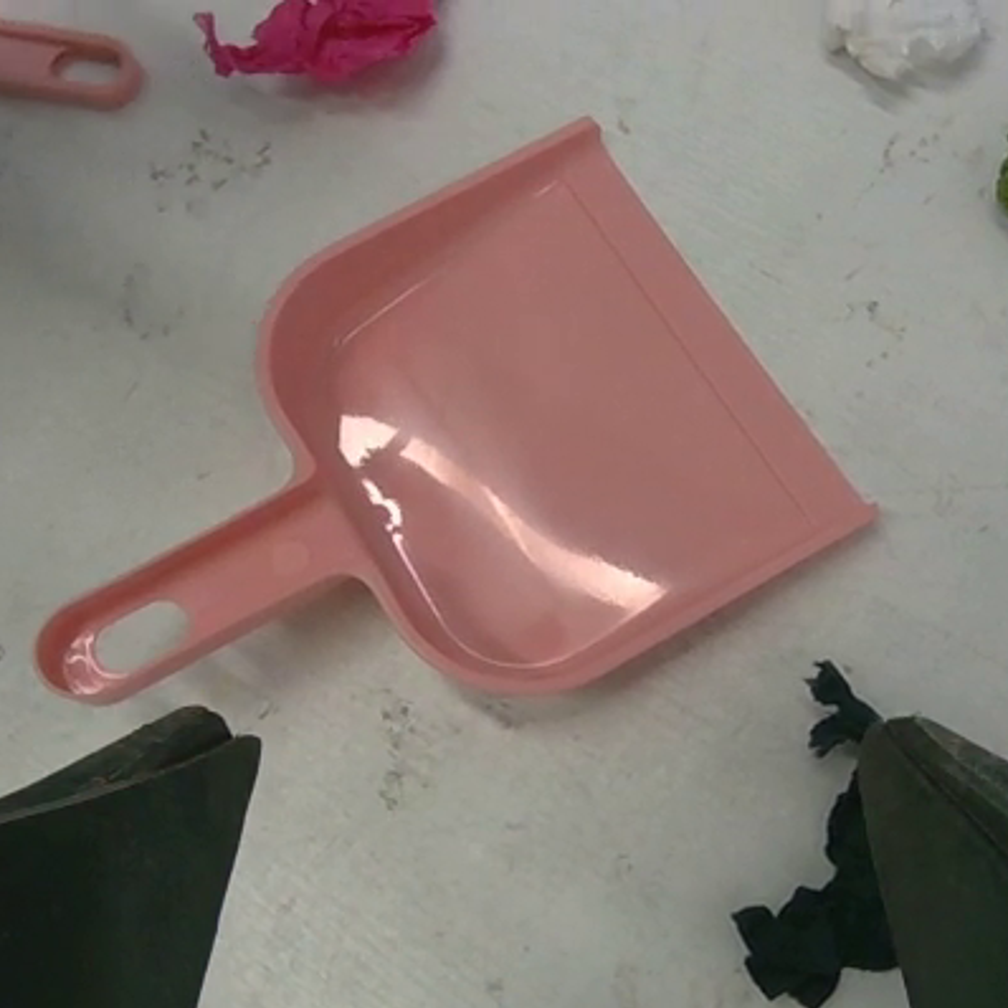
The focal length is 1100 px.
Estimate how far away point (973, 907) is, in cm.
11.0
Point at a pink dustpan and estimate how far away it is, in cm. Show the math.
Position in the image: (568, 479)
Edges: (68, 693), (721, 315)
Span in pixels = sqrt((721 - 68)^2 + (693 - 315)^2) = 755 px
Actual span ≈ 20.2 cm
Distance from the camera = focal length * actual span / span in pixels = 1100 * 20.2 / 755 = 29.4 cm
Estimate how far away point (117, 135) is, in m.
0.339
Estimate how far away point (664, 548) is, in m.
0.305
